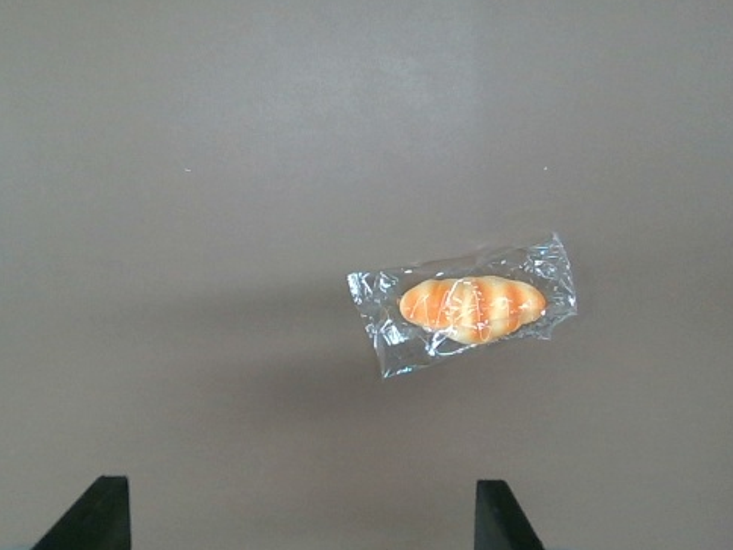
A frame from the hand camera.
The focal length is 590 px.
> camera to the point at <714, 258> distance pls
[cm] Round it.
The depth is 57 centimeters.
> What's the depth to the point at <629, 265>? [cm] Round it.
Its depth is about 57 centimeters.
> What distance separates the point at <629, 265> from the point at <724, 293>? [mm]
Best guess: 97 millimeters.
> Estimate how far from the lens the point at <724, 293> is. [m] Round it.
Roughly 0.57 meters from the viewpoint.
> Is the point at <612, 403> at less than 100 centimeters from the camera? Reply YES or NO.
YES.
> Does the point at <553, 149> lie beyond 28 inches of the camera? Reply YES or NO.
NO.
